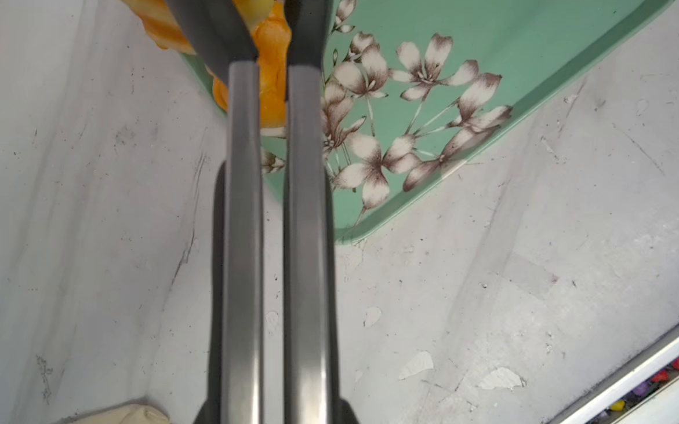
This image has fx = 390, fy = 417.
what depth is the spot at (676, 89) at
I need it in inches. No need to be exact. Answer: 11 in.
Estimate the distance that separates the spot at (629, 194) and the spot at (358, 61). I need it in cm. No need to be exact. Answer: 20 cm.
